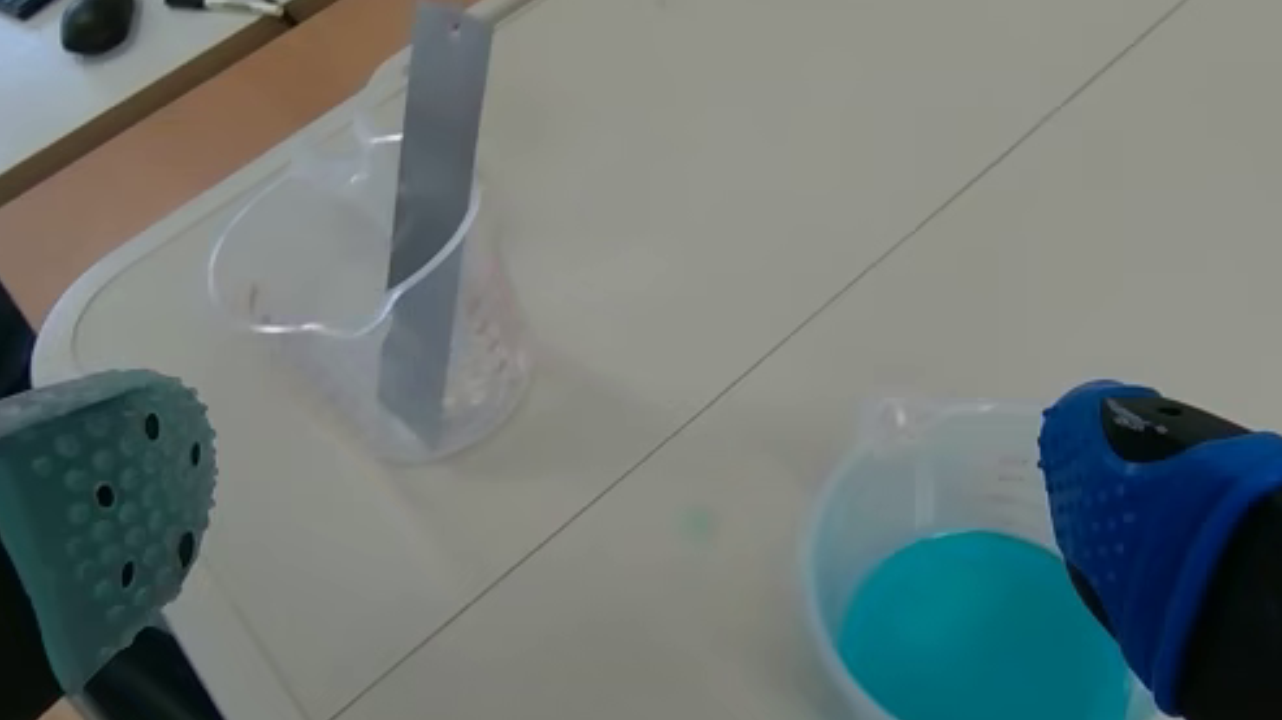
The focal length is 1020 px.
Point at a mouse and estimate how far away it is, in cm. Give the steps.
Location: (97, 19)
Endpoints: (63, 19), (131, 19)
Size in pixels = 131 - 63 = 68 px
Real size ≈ 6.2 cm
Distance from the camera = focal length · real size / size in pixels = 1020 · 6.2 / 68 = 93.0 cm
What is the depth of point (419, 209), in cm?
35.2
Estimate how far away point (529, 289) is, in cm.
42.4
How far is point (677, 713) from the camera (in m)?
0.318
